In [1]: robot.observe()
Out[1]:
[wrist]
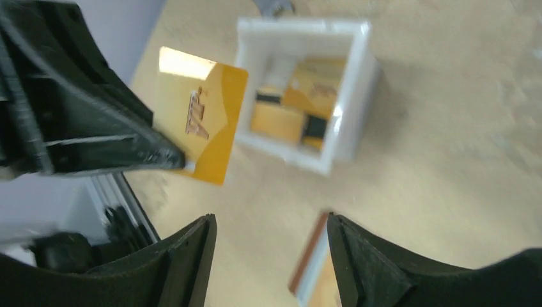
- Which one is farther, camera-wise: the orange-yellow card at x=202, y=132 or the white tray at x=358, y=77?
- The white tray
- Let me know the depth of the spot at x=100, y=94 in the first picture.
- 16.6 cm
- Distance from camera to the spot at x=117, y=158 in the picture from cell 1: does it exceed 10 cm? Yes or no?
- Yes
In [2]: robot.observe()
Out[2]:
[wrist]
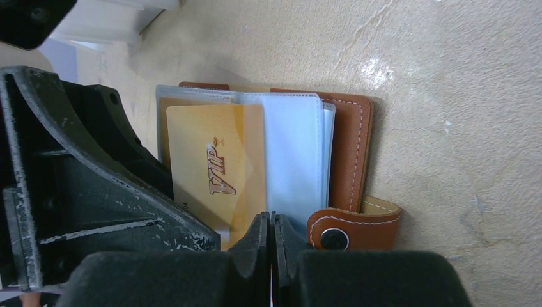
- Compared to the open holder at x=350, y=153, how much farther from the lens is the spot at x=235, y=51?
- 5.7 cm
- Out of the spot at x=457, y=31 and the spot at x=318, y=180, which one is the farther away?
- The spot at x=318, y=180
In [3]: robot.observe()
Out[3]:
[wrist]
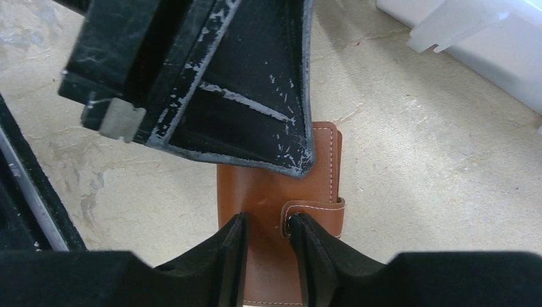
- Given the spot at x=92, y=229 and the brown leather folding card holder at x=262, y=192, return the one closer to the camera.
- The brown leather folding card holder at x=262, y=192
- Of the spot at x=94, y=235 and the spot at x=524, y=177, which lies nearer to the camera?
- The spot at x=524, y=177
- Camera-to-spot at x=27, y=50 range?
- 18.1 cm
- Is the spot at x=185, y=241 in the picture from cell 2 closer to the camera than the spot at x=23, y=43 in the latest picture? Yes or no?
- Yes
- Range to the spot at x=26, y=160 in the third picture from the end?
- 16.6 cm
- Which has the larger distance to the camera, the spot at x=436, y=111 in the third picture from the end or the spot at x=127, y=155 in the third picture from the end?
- The spot at x=436, y=111 in the third picture from the end
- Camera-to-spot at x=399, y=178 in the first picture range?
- 25.9 cm
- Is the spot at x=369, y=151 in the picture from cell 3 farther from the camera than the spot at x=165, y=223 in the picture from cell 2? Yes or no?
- Yes
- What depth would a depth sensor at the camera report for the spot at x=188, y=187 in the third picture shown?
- 18.1 cm
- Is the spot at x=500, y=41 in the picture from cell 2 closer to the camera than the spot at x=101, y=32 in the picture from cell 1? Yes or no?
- Yes
